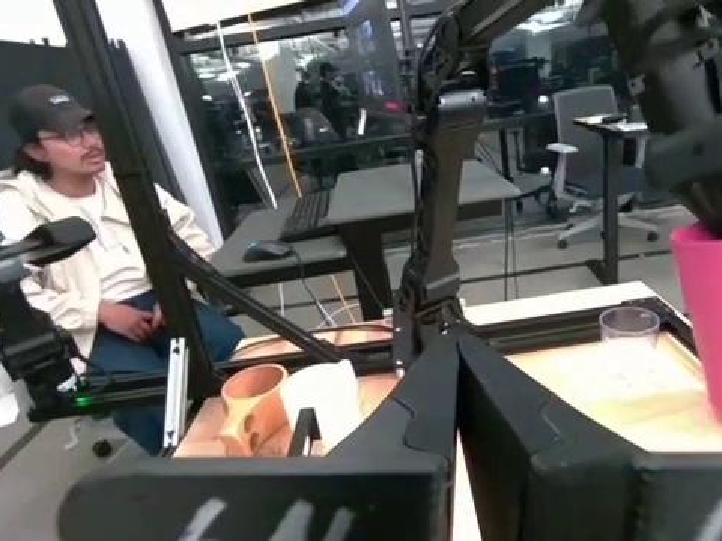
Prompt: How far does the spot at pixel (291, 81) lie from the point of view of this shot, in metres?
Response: 3.715 metres

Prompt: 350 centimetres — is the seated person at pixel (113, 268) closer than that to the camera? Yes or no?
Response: yes

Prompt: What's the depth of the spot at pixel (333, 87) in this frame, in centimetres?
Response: 372.1 centimetres

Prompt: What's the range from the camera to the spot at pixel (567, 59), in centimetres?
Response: 352.7 centimetres

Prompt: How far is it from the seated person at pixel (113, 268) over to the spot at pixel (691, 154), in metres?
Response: 1.612 metres

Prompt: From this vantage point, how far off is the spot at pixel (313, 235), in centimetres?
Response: 132.9 centimetres

